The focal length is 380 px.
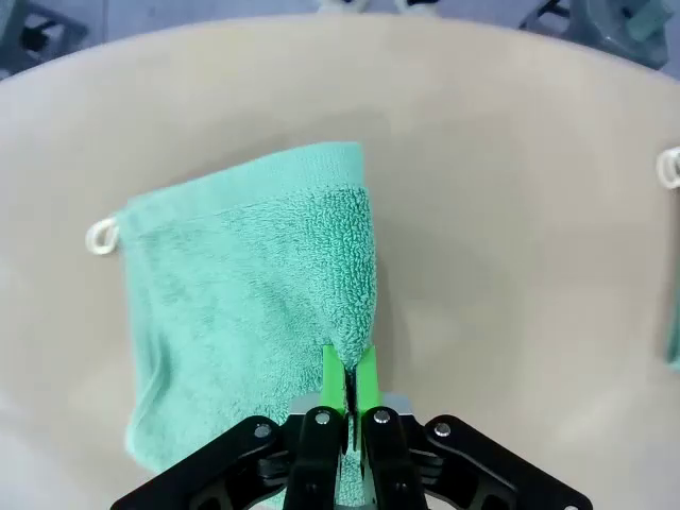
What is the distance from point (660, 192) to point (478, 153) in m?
0.149

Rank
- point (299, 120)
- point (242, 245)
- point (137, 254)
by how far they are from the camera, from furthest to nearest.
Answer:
point (299, 120) > point (137, 254) > point (242, 245)

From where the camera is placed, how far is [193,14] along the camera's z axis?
1089mm

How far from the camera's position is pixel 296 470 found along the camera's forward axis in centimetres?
8.5

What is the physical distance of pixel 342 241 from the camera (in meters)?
0.145

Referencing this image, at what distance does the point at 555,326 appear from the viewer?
0.220 meters

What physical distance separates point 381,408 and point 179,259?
13.5cm

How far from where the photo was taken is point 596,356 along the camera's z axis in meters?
0.220

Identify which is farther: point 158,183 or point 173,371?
point 158,183

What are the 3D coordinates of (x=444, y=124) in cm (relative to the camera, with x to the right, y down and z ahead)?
(6.2, -8.3, 21.4)

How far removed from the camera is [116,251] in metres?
0.236

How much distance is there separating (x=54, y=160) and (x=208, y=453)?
271mm

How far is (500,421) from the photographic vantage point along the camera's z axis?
22.8 cm

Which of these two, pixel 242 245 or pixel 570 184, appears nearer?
pixel 242 245

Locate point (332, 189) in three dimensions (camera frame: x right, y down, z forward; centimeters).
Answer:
(-0.3, -2.8, 14.4)

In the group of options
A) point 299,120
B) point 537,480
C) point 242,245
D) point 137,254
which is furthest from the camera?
point 299,120

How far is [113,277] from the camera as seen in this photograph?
23.7 centimetres

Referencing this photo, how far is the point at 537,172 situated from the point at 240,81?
19.4 centimetres

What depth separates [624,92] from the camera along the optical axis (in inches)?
7.93

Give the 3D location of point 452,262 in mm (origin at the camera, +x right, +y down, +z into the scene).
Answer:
(65, -1, 222)

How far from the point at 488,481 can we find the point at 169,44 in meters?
0.297

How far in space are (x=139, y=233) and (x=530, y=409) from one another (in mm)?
268

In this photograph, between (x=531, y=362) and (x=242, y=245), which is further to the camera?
(x=531, y=362)
